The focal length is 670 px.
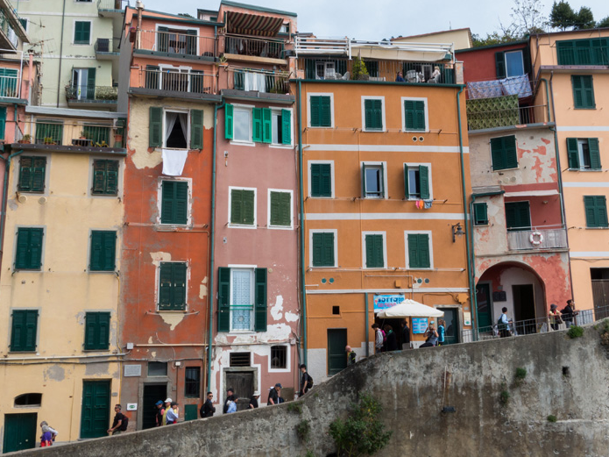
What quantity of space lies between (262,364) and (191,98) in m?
10.9

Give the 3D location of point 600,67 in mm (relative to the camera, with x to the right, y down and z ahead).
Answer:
(13681, -7447, 30016)

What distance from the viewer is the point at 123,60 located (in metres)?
31.3

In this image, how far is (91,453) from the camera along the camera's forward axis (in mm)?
18896

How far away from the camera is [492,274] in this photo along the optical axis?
3014 cm

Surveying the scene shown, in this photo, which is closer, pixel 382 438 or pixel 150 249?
pixel 382 438

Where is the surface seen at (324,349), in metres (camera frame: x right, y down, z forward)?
(0.80, 4.69, 26.06)

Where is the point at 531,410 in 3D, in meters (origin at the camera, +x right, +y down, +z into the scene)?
(7.39, 5.92, 21.57)

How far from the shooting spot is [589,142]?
97.0 ft

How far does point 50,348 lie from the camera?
23908mm

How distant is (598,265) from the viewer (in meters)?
28.5

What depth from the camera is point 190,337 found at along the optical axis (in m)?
25.0

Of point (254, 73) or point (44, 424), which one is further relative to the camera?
point (254, 73)

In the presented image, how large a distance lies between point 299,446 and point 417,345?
757 centimetres

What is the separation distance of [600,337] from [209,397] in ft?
43.1

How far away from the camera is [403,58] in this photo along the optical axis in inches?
1180

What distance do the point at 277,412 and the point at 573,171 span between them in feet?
57.6

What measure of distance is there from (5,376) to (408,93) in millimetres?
19110

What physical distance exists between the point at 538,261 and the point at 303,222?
10401mm

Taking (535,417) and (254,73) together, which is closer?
(535,417)

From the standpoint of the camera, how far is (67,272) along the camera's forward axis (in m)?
24.5
